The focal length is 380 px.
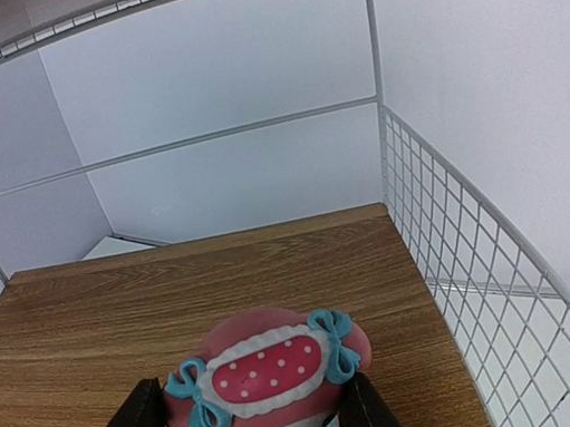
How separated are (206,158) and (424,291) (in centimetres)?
48.8

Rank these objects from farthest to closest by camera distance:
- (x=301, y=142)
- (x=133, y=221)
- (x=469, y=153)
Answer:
(x=133, y=221) > (x=301, y=142) > (x=469, y=153)

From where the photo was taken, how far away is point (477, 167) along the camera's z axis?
16.22 inches

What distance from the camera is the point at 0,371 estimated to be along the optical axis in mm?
169

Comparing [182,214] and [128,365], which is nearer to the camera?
[128,365]

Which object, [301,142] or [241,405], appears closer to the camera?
[241,405]

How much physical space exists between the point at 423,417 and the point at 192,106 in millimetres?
512

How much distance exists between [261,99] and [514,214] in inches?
14.19

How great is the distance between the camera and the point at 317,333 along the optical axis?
0.087 metres

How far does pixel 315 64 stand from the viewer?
44.1cm

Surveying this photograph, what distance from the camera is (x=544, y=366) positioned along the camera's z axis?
1.172 feet

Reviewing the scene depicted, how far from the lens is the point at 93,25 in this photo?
165 millimetres

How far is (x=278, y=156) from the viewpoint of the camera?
57.4 centimetres

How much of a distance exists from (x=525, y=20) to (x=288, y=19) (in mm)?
269

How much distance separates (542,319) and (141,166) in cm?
68.4

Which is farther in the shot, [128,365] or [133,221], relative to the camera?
[133,221]

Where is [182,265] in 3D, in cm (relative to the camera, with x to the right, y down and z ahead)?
(-6.4, 3.3, 23.2)

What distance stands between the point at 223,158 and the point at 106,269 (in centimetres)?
38.1

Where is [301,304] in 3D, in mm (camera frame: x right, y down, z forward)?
(9, 46, 190)

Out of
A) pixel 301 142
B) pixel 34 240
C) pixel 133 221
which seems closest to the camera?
pixel 301 142

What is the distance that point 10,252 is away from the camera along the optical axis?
55.5 cm

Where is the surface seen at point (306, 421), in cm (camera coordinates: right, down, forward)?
(0.6, 4.9, 8.1)

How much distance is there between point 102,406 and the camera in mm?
151
